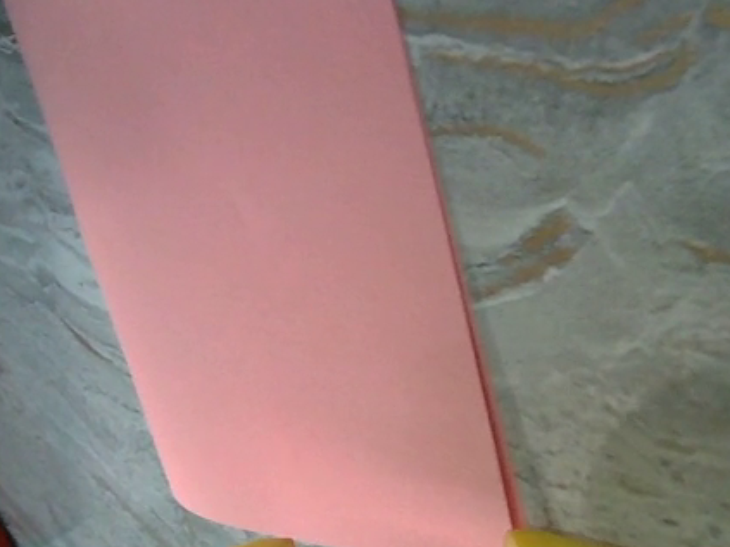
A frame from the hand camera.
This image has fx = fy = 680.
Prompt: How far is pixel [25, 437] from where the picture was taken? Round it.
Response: It's 25 centimetres away.

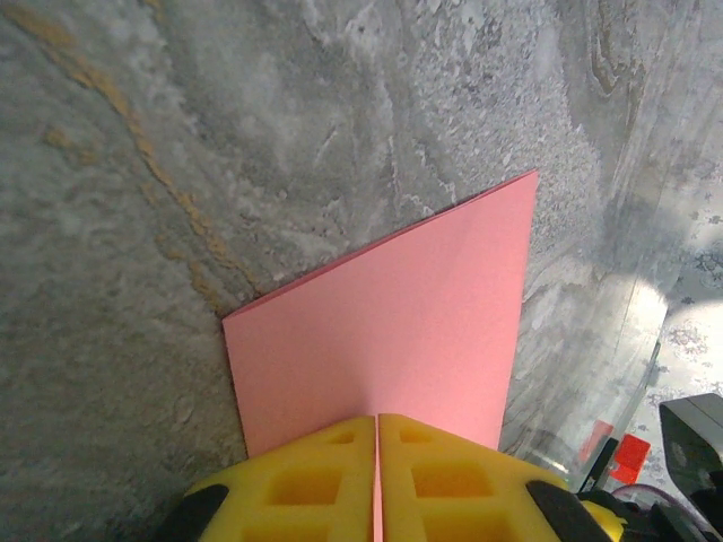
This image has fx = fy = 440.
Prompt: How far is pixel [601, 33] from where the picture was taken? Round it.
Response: It's 13 centimetres away.

